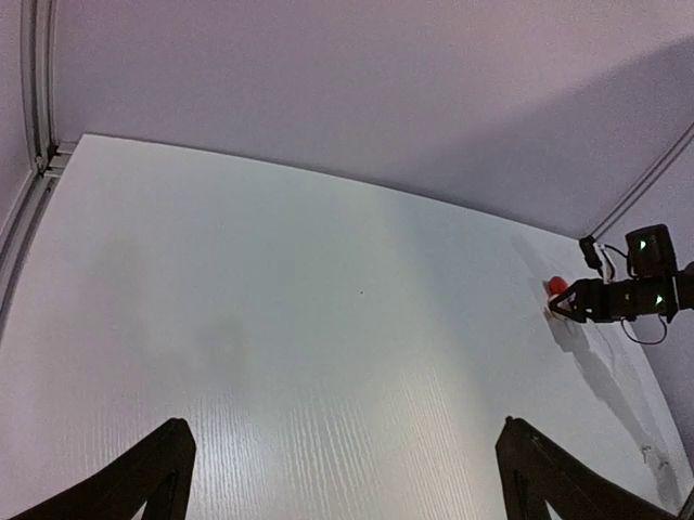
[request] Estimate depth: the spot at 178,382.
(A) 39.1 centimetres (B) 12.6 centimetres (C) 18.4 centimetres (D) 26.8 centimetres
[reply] (D) 26.8 centimetres
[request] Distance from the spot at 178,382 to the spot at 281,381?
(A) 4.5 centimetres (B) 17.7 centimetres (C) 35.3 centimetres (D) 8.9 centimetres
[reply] (D) 8.9 centimetres
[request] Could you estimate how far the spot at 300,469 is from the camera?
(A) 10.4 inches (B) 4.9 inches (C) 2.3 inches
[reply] (A) 10.4 inches
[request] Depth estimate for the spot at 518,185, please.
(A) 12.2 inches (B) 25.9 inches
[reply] (B) 25.9 inches
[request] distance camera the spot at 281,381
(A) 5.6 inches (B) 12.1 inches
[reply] (B) 12.1 inches
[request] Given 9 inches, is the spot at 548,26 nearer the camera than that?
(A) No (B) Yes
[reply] (A) No
